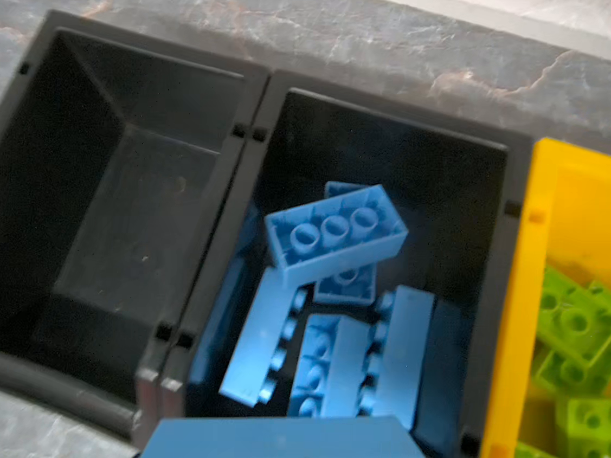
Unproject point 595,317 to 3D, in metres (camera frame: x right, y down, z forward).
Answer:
(0.153, 0.045, 0.201)

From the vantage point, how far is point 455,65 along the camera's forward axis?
0.279 m

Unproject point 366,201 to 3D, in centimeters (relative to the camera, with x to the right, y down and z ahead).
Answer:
(3.2, -1.3, 19.8)

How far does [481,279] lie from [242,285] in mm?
104

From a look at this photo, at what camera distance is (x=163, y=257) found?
225mm

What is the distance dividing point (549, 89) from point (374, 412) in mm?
242

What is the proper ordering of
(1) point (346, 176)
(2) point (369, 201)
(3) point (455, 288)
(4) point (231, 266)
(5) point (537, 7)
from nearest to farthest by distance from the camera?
1. (4) point (231, 266)
2. (3) point (455, 288)
3. (2) point (369, 201)
4. (1) point (346, 176)
5. (5) point (537, 7)

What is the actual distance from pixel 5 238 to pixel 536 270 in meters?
0.246

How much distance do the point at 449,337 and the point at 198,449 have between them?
0.129 metres

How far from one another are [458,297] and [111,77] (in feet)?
0.700

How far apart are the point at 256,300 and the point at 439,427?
9.8 centimetres

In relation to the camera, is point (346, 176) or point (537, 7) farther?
point (537, 7)

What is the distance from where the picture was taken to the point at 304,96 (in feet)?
0.570

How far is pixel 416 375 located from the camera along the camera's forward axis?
17.6 cm

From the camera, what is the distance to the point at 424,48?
0.283 m

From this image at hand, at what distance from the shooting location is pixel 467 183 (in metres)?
0.188

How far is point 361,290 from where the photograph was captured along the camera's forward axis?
0.655 feet

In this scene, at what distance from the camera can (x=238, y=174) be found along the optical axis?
0.158 m

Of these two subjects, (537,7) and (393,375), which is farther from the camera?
(537,7)

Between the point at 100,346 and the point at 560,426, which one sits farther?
the point at 100,346

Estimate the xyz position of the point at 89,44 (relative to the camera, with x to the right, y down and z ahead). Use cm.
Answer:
(-10.9, -8.7, 18.5)

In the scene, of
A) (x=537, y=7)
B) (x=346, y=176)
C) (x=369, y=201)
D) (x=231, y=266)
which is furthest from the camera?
(x=537, y=7)

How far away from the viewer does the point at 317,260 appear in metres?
0.170
